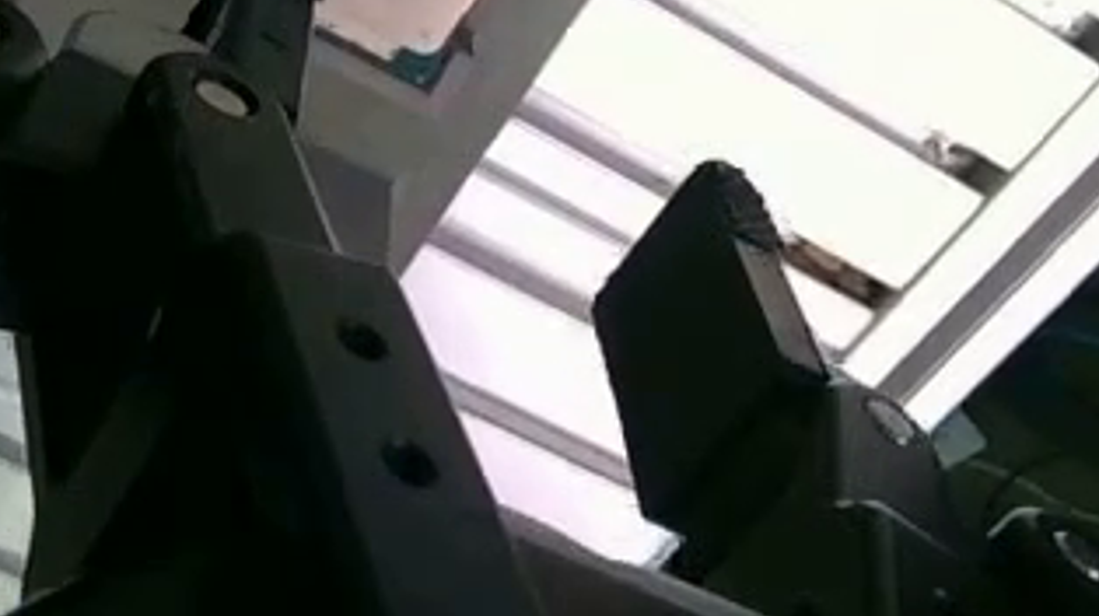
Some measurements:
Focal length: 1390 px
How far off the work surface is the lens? 282 millimeters.
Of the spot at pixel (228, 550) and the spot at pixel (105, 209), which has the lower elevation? The spot at pixel (105, 209).
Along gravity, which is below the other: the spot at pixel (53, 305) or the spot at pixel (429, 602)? The spot at pixel (53, 305).
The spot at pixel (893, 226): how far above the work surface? 0 millimeters.
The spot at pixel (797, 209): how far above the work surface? 0 millimeters.
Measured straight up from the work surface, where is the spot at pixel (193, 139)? 190 millimeters.
